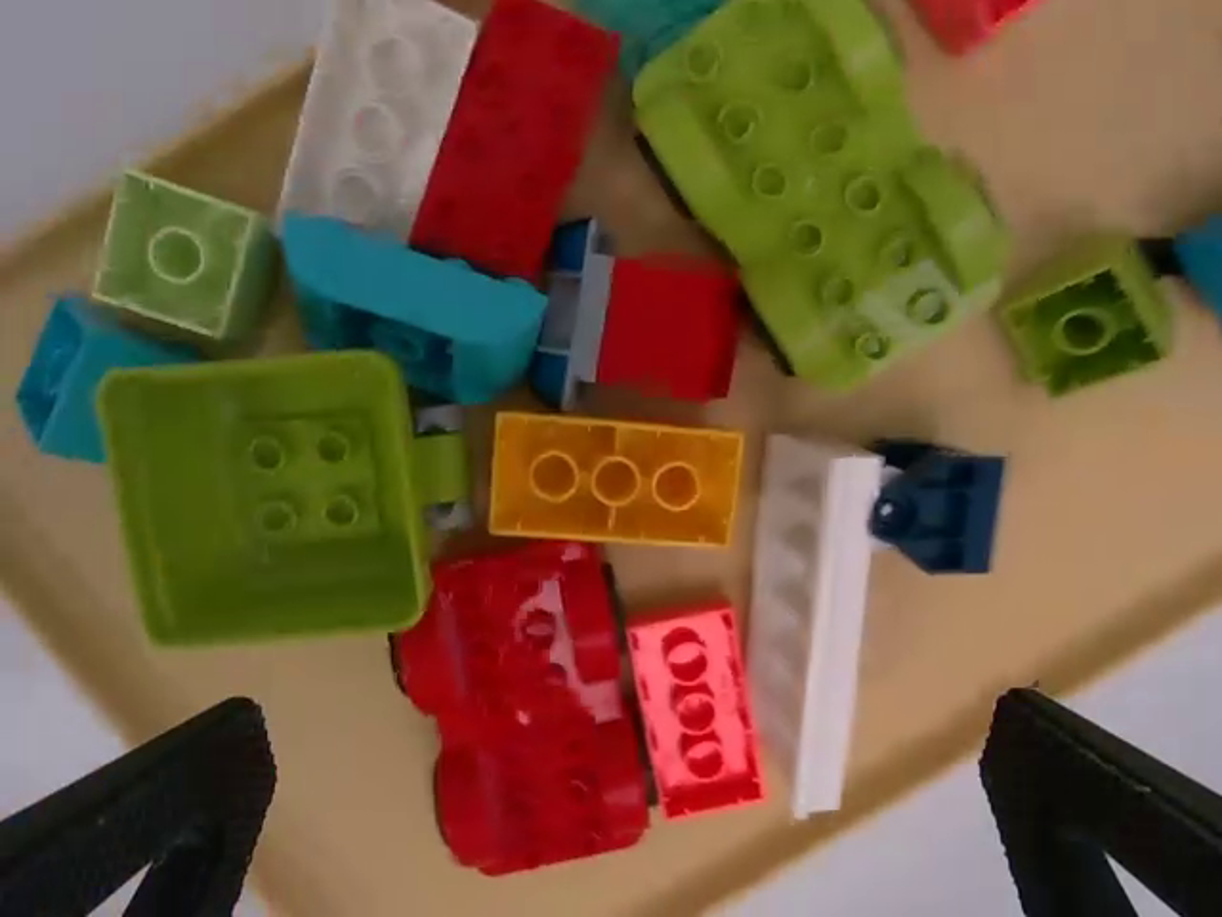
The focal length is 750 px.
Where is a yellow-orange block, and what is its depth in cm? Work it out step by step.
Position in the image: (613, 478)
Endpoints: (492, 471), (739, 489)
Apparent size = √((739 - 492)² + (489 - 471)²) = 248 px
True size ≈ 6.4 cm
Depth = focal length × true size / apparent size = 750 × 6.4 / 248 = 19.4 cm
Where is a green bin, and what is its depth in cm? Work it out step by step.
Position in the image: (270, 497)
Endpoints: (273, 358), (298, 634)
Apparent size = √((298 - 273)² + (634 - 358)²) = 277 px
True size ≈ 6.4 cm
Depth = focal length × true size / apparent size = 750 × 6.4 / 277 = 17.3 cm
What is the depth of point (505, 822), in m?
0.205
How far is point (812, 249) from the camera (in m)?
0.179
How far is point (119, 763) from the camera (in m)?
0.073
